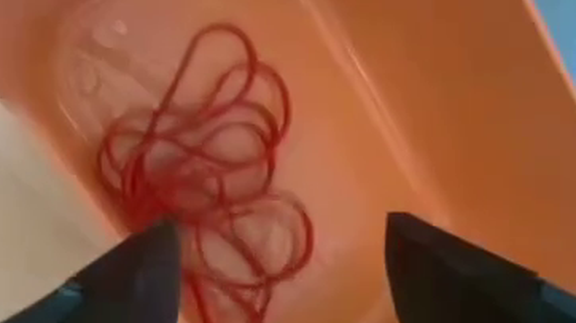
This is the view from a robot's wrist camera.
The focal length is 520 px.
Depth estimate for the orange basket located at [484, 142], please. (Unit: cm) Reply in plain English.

21 cm from the camera.

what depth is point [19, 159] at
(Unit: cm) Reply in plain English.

I'd say 18 cm.

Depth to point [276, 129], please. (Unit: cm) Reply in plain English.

The camera is 22 cm from point [276, 129].

